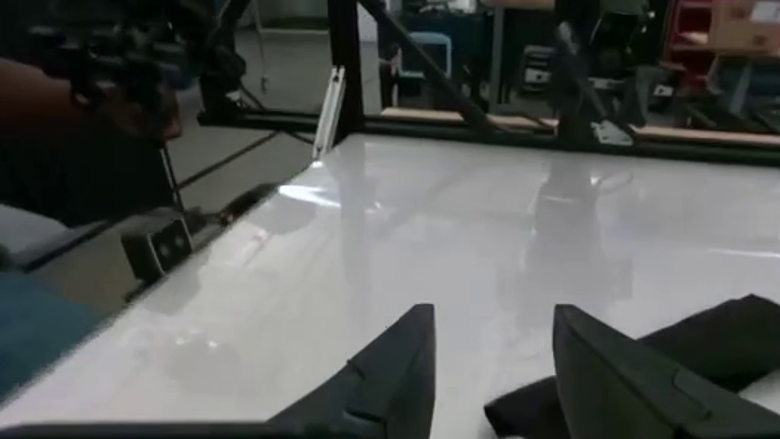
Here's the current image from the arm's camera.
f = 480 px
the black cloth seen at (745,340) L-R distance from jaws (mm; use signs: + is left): -183
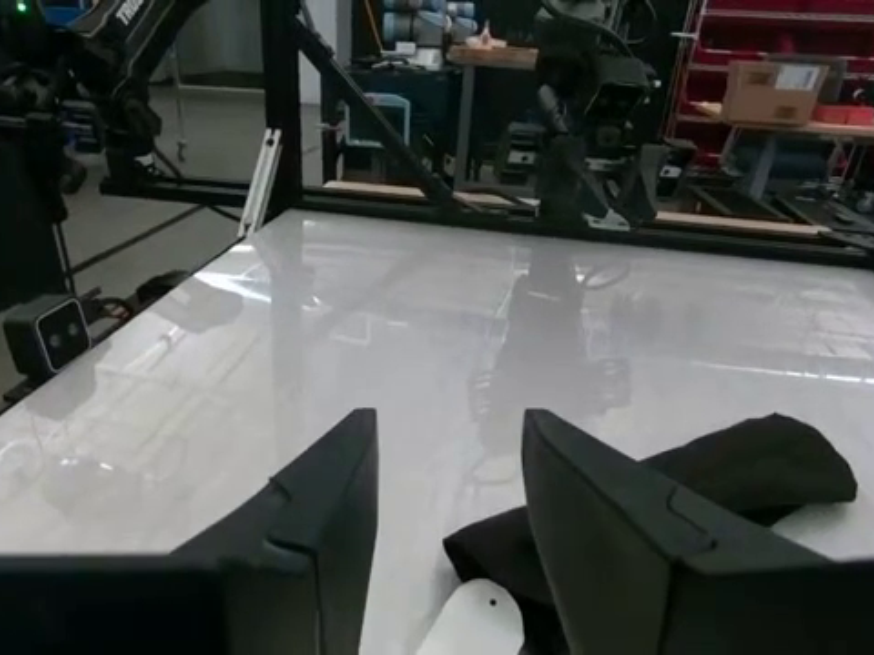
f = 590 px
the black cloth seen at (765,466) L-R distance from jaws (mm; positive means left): -184
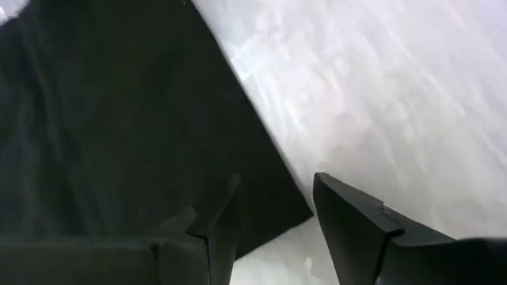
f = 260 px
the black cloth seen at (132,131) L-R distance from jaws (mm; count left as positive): 86
